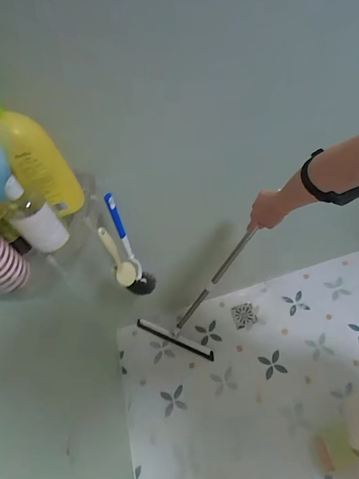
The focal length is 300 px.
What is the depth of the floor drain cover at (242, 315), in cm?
130.9
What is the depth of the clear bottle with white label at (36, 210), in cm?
53.1
